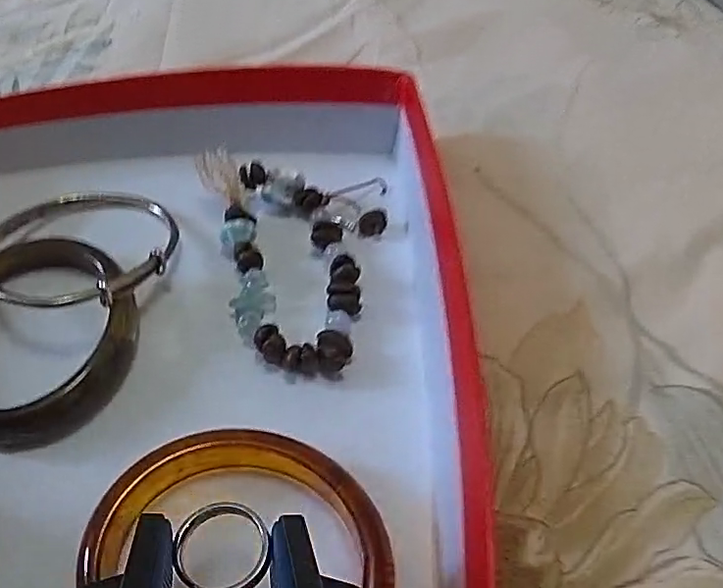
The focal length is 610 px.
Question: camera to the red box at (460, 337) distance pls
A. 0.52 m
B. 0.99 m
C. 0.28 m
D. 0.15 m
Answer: D.

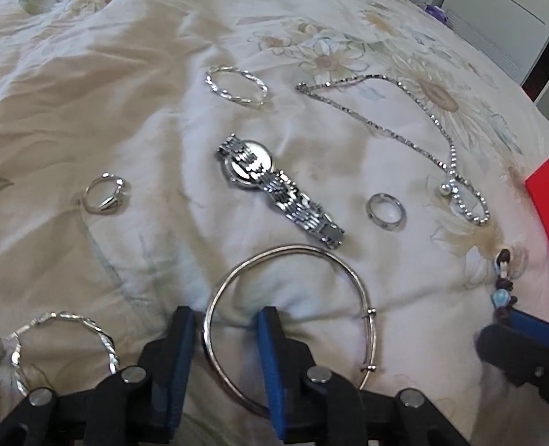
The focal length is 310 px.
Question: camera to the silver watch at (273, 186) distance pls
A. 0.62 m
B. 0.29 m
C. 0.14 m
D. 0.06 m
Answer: C.

